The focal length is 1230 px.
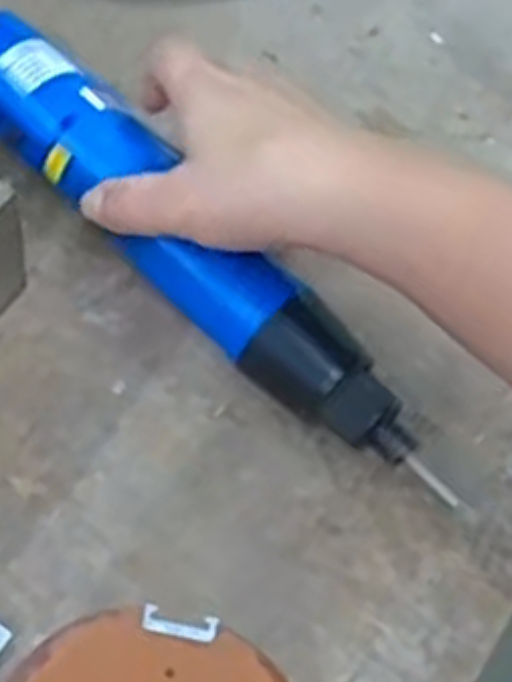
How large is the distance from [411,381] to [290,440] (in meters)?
0.054

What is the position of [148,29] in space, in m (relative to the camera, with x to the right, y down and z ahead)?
(-0.045, -0.132, 0.510)

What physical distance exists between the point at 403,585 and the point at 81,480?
11.5 centimetres

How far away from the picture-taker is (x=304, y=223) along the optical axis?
0.377m

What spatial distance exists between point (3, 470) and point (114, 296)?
0.079 meters

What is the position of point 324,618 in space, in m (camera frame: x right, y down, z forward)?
(0.022, 0.091, 0.415)

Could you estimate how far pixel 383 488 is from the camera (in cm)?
44.0

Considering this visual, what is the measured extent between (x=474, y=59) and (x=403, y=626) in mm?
258

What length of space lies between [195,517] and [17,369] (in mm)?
85

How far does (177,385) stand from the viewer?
449mm

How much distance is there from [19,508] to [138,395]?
59 millimetres

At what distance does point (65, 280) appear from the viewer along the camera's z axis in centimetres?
46.6

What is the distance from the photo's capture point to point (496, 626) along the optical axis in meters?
0.421

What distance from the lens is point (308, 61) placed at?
1.760ft

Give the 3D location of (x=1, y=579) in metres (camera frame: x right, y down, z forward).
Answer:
(-0.085, 0.079, 0.409)

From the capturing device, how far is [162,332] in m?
0.457

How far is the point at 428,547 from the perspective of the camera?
1.411 ft

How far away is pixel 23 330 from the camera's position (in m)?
0.452
